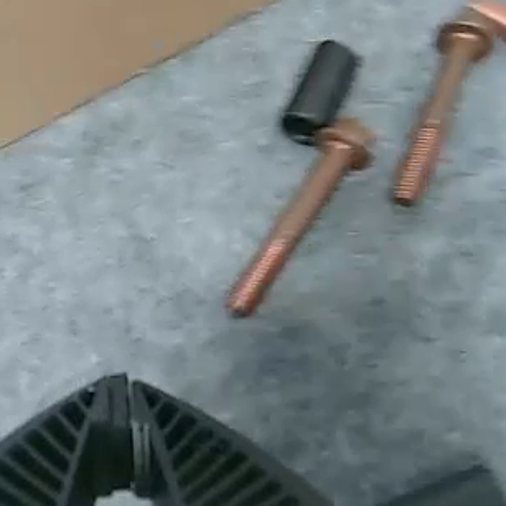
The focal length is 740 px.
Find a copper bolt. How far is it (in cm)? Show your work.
Position in the image: (346, 142)
Edges: (227, 298), (360, 126)
Span in the image = √((360 - 227)² + (298 - 126)²) = 217 px
Real span ≈ 7.2 cm
Distance from the camera = focal length · real span / span in the image = 740 · 7.2 / 217 = 24.6 cm
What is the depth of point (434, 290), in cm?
23.3
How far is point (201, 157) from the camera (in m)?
0.271
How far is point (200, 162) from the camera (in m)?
0.270
